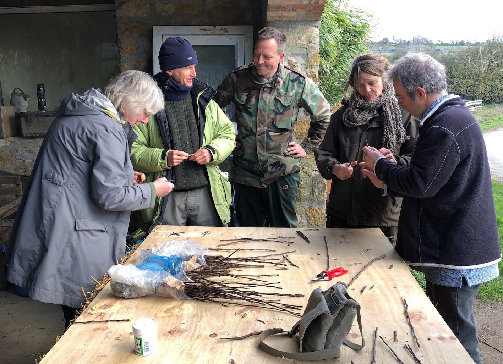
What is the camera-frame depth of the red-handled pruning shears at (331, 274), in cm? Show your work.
Edges: (310, 280), (348, 271)
Physical size across the view ≈ 17.7 cm
Apparent size = sqrt((348 - 310)^2 + (280 - 271)^2) = 39 px
Focal length ≈ 440 px
Depth = focal length * physical size / apparent size = 440 * 17.7 / 39 = 199.7 cm
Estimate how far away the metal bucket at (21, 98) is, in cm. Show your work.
Edges: (18, 87), (18, 112)
Physical size across the view ≈ 32.9 cm
Apparent size = 112 - 87 = 25 px
Depth = focal length * physical size / apparent size = 440 * 32.9 / 25 = 579.0 cm
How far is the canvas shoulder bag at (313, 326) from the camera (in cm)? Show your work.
Edges: (260, 335), (363, 335)
Physical size across the view ≈ 34.3 cm
Apparent size = 363 - 260 = 103 px
Depth = focal length * physical size / apparent size = 440 * 34.3 / 103 = 146.5 cm
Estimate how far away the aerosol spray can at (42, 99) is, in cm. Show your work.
Edges: (40, 84), (42, 111)
Physical size across the view ≈ 36.6 cm
Apparent size = sqrt((42 - 40)^2 + (111 - 84)^2) = 27 px
Depth = focal length * physical size / apparent size = 440 * 36.6 / 27 = 596.4 cm
